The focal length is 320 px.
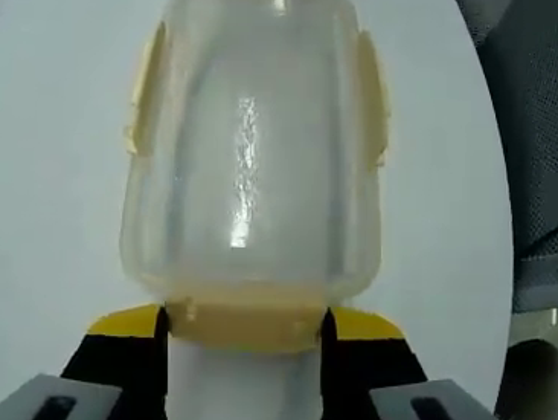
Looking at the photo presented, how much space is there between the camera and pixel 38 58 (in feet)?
0.74

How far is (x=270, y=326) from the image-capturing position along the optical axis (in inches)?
4.69

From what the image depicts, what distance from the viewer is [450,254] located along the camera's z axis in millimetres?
204

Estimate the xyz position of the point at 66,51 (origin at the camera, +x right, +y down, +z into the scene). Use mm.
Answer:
(-199, -143, 227)

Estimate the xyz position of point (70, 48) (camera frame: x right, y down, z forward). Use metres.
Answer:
(-0.194, -0.146, 0.228)

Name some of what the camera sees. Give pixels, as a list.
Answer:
- clear container [252, 148]

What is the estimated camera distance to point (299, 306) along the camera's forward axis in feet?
0.39

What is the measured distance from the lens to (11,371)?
0.532ft

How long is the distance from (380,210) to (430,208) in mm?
40

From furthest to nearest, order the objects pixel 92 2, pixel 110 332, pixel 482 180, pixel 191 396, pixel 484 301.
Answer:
1. pixel 92 2
2. pixel 482 180
3. pixel 484 301
4. pixel 191 396
5. pixel 110 332

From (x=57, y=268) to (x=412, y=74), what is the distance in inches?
12.34

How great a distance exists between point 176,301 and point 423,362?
0.17 metres

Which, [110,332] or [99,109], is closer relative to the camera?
[110,332]

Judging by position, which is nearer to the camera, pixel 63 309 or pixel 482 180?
pixel 63 309

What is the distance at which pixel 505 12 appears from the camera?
244 mm

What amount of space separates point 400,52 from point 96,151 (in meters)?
0.26

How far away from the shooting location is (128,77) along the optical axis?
8.74 inches

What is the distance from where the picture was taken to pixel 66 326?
0.18m
